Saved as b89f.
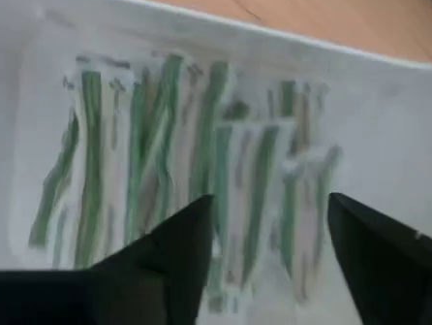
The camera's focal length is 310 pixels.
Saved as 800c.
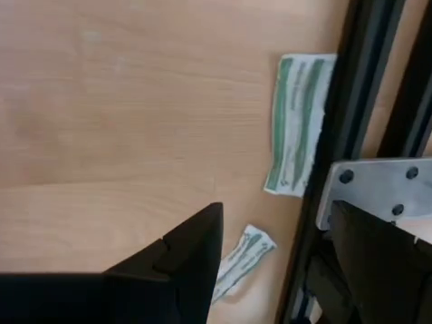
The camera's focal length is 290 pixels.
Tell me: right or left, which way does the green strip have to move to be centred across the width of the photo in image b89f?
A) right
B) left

A)

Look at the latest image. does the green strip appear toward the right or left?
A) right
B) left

A)

